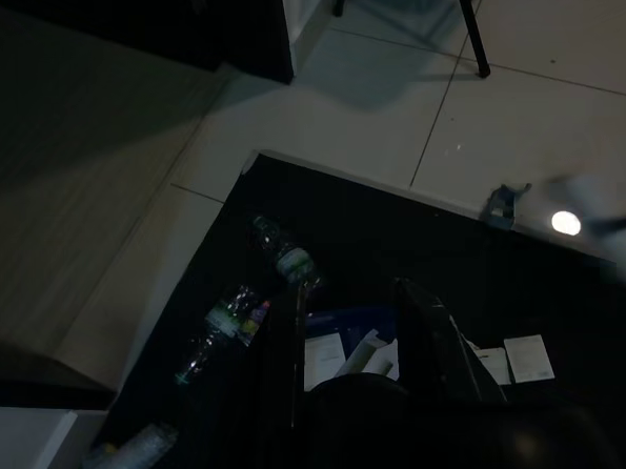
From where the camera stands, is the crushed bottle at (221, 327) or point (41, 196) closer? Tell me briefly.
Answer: The crushed bottle at (221, 327), it seems.
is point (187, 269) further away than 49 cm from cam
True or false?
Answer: True.
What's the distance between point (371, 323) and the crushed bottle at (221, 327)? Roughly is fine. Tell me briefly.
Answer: Estimated: 26 cm.
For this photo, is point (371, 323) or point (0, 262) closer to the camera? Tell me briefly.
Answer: Going with point (371, 323).
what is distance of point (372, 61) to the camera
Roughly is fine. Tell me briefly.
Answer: It's about 103 cm away.
